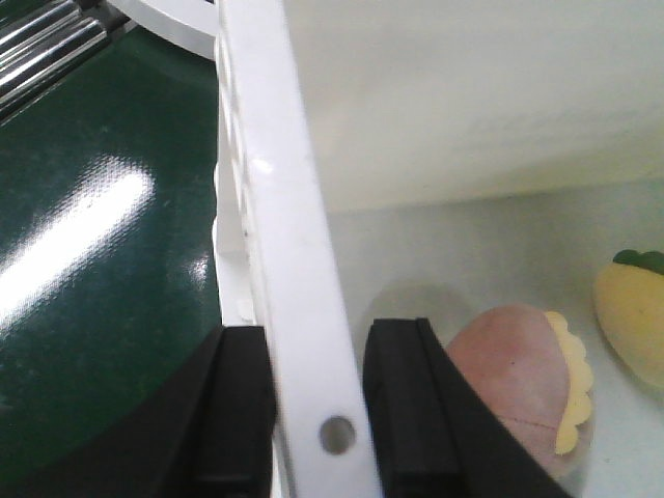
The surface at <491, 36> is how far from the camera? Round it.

About 19 cm.

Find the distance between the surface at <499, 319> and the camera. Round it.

About 28 cm.

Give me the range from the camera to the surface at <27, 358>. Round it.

About 32 cm.

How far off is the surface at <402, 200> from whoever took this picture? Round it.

About 35 cm.

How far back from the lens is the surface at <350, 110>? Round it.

About 21 cm.

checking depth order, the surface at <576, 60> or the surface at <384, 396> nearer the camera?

The surface at <384, 396>.

